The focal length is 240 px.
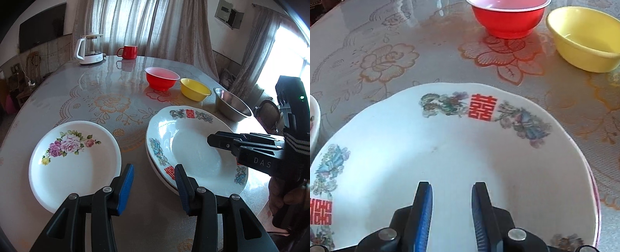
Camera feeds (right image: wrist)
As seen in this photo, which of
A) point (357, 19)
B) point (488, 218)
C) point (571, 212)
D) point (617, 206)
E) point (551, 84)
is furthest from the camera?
point (357, 19)

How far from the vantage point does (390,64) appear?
0.988 ft

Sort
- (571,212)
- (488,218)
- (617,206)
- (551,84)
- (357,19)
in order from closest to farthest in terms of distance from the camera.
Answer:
1. (488,218)
2. (571,212)
3. (617,206)
4. (551,84)
5. (357,19)

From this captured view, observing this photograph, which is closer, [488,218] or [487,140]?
[488,218]

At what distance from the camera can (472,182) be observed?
0.172 m

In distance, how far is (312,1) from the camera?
1.914 metres

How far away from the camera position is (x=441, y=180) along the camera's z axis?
0.177 m

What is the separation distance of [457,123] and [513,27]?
0.164 meters

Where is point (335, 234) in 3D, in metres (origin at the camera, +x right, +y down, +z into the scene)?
(-0.091, 0.077, 0.137)

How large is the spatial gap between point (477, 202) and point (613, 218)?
12.6 centimetres

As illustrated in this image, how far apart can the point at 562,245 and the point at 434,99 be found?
145mm

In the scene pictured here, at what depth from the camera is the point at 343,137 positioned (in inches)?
6.92

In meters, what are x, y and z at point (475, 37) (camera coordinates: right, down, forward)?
(0.015, -0.125, 0.317)

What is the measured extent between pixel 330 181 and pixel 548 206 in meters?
0.157

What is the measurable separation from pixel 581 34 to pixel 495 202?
253mm

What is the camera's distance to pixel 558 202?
0.437 feet

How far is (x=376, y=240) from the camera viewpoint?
0.070 metres

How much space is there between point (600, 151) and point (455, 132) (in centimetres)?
12.9

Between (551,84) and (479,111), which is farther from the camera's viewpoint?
(551,84)

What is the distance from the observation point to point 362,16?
0.446 m

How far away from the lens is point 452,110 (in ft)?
0.624

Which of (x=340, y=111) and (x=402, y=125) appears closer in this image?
(x=402, y=125)

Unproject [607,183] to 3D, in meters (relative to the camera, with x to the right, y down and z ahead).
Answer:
(0.118, 0.047, 0.166)
